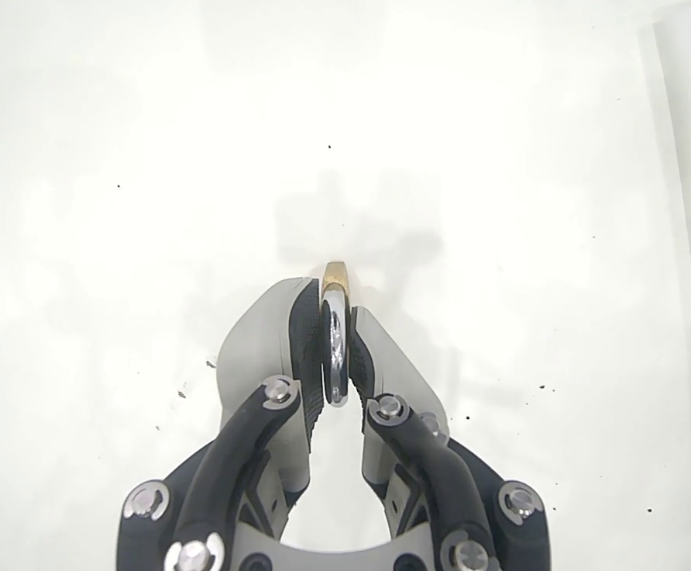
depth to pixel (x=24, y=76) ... 0.148 meters
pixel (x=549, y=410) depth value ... 0.174 meters
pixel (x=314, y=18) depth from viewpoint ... 0.140 meters
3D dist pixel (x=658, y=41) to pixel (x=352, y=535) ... 0.268 meters
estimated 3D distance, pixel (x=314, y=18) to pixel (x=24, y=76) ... 0.122 meters
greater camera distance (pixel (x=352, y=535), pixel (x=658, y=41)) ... pixel (x=352, y=535)
